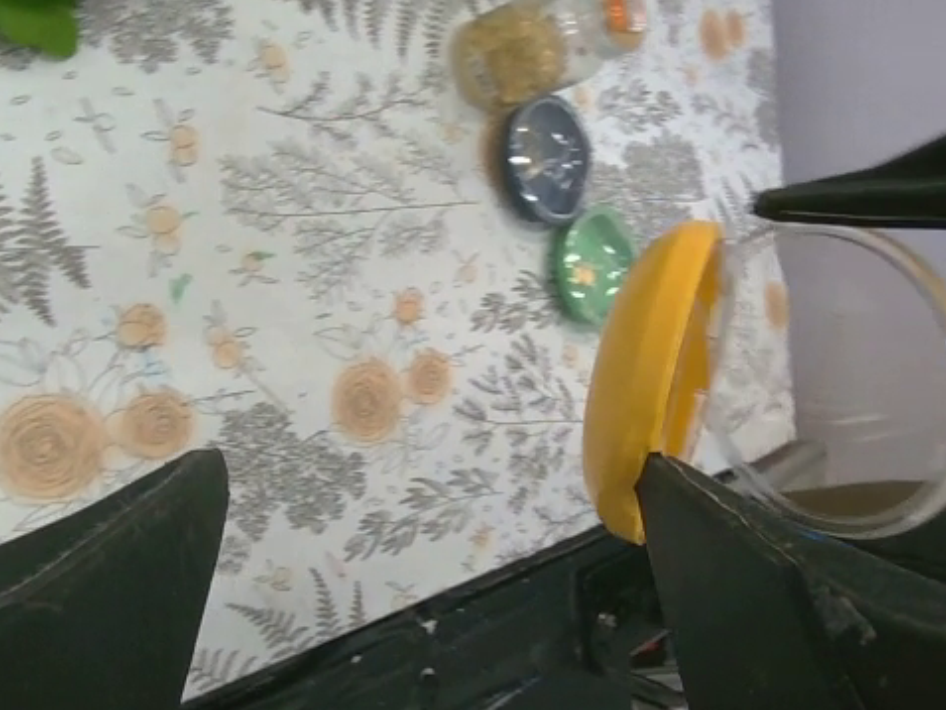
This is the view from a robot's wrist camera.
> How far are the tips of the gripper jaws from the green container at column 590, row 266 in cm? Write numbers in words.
Thirty-six centimetres
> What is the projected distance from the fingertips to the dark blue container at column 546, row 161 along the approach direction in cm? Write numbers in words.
Thirty centimetres
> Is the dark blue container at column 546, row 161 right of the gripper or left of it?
Right
